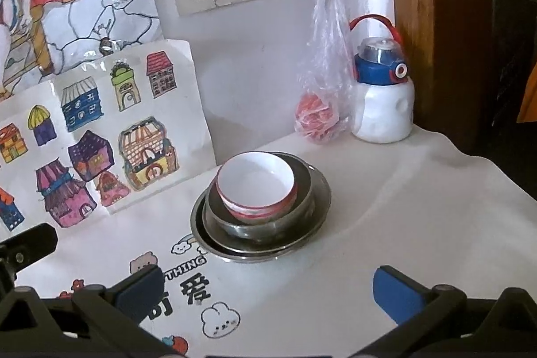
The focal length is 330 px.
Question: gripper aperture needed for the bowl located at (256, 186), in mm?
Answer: 86 millimetres

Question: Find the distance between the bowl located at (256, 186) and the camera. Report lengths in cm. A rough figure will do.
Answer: 37 centimetres

